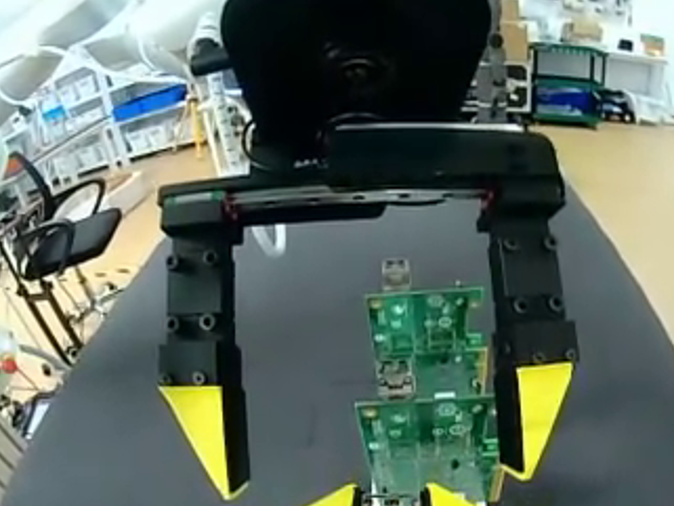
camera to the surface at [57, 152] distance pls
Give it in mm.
2722 mm
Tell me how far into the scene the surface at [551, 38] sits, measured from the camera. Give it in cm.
346.8 cm
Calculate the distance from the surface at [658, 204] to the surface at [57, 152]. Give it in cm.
392.1 cm
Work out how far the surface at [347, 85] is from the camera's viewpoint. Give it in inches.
4.7 in
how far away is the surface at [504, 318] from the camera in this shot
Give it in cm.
13.2 cm
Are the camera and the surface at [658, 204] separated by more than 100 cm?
Yes
